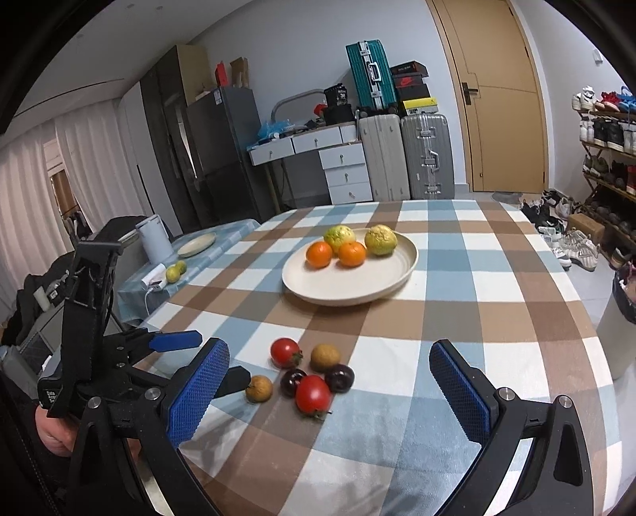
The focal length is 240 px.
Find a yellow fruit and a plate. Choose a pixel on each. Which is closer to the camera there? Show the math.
Yellow fruit: at (381, 241), depth ≈ 35.3 cm
Plate: at (202, 242), depth ≈ 97.1 cm
Compare the depths: 35.3 < 97.1
Closer: yellow fruit
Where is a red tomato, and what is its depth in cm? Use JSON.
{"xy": [286, 353], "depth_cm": 22.1}
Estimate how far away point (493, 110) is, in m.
1.477
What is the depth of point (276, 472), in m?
0.139
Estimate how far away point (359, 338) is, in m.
0.250
